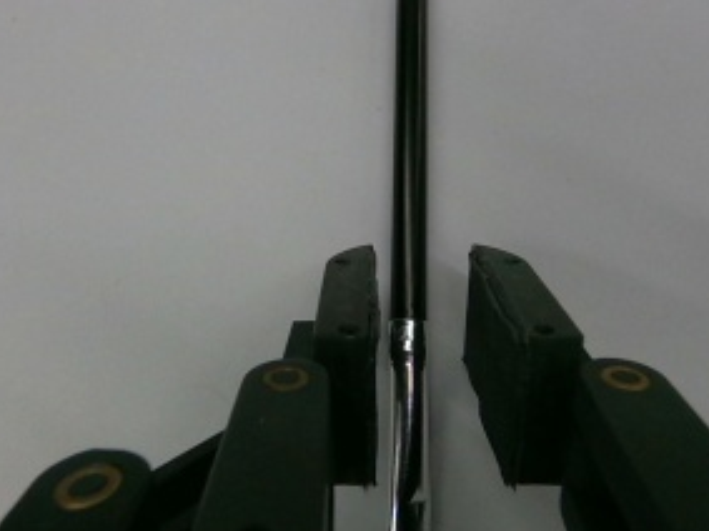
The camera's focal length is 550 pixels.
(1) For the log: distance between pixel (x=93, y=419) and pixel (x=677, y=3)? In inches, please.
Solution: Approximately 6 inches
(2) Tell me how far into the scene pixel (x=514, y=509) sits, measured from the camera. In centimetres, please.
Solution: Approximately 10 centimetres
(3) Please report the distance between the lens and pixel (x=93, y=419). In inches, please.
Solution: Approximately 4 inches
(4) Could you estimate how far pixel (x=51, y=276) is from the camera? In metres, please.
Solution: Approximately 0.12 metres
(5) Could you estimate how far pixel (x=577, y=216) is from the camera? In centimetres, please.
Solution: Approximately 12 centimetres
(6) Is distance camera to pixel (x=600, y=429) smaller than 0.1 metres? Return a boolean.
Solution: True
